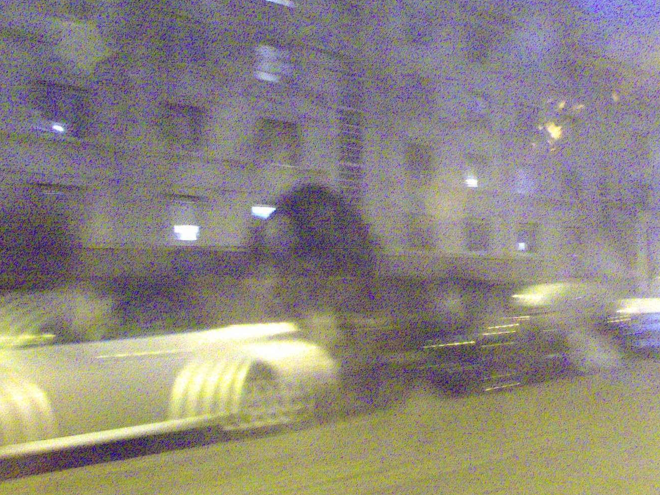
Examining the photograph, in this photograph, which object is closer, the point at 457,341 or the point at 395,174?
the point at 457,341

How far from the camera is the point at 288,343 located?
4720 mm

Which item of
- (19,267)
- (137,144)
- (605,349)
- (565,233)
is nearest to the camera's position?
(605,349)

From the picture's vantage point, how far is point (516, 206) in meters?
25.2

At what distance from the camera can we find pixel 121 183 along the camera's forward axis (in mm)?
16502

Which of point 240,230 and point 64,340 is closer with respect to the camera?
point 64,340

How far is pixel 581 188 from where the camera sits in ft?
91.3

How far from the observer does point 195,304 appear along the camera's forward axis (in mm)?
4578

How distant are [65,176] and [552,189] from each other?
75.4ft

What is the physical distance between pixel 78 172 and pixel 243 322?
535 inches

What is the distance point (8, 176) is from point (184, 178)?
197 inches

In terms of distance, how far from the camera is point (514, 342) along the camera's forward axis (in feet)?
20.7

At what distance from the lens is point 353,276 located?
12.4m

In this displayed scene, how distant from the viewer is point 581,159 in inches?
1096

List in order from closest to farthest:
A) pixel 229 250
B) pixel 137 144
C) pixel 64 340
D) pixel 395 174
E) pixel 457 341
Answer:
1. pixel 64 340
2. pixel 457 341
3. pixel 137 144
4. pixel 229 250
5. pixel 395 174

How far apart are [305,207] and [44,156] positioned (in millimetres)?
8425

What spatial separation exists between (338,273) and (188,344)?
343 inches

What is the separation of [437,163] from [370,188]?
12.6 feet

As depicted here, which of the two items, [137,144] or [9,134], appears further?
[137,144]

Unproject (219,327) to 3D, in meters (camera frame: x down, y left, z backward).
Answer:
(0.69, 0.99, -4.50)

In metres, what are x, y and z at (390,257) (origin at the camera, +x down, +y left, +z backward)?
(0.42, -2.64, -21.27)

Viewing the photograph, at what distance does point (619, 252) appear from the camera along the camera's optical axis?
96.3 feet

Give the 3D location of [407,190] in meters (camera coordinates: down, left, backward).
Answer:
(-2.44, -3.49, -21.98)
